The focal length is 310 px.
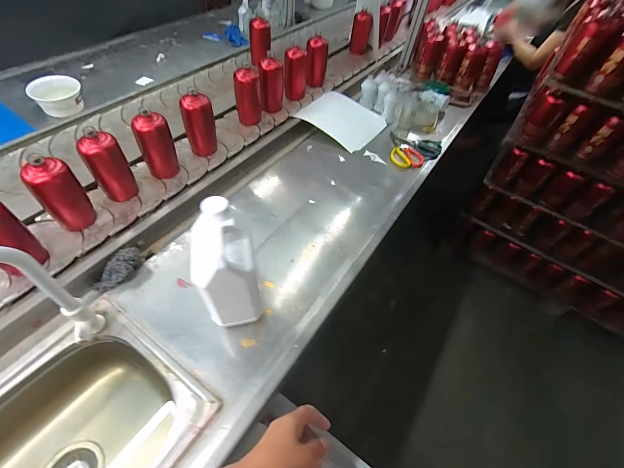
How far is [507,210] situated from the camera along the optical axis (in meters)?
1.332

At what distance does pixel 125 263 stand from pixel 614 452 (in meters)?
1.842

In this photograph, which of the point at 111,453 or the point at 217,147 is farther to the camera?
the point at 217,147

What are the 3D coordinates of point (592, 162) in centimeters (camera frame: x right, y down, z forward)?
(98.5, -25.2, 108.6)

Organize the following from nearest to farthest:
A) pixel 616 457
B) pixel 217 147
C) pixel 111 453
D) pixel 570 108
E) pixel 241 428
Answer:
pixel 241 428 → pixel 111 453 → pixel 217 147 → pixel 570 108 → pixel 616 457

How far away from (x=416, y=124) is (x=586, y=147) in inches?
22.93

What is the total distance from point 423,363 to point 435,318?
211 mm

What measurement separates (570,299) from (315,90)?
4.644 feet

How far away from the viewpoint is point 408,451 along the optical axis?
1151 mm

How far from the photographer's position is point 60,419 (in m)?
0.591

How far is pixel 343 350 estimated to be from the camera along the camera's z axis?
1.414m

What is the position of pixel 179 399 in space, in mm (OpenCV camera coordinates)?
(-234, 291, 546)

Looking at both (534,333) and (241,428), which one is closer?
(241,428)

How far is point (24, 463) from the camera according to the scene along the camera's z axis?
1.828 feet

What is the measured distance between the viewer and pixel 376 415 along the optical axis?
126.2cm

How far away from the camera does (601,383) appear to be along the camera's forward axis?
1.286m

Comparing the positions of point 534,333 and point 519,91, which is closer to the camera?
point 534,333

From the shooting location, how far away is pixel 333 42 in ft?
5.297

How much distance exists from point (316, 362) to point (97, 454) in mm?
918

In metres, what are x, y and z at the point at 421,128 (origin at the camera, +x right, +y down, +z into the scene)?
(0.423, -0.408, 1.197)

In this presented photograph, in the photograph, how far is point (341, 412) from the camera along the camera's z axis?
1.285m

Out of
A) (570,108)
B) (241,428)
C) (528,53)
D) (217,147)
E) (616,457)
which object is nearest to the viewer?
(241,428)

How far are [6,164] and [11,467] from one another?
72.4cm
